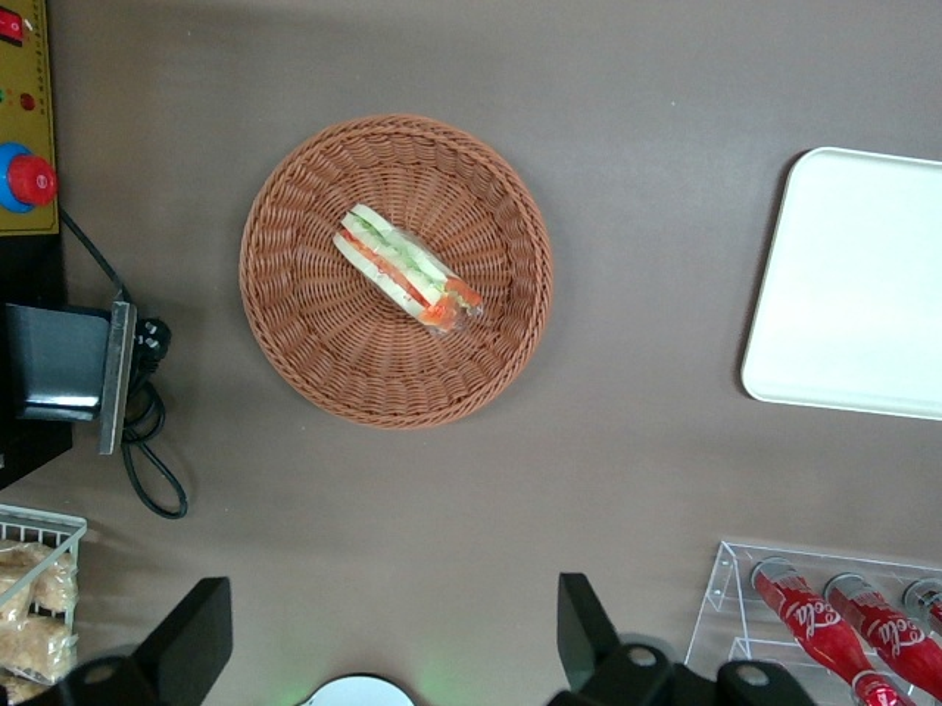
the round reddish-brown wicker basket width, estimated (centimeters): 29.7
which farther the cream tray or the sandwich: cream tray
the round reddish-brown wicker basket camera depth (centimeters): 58.0
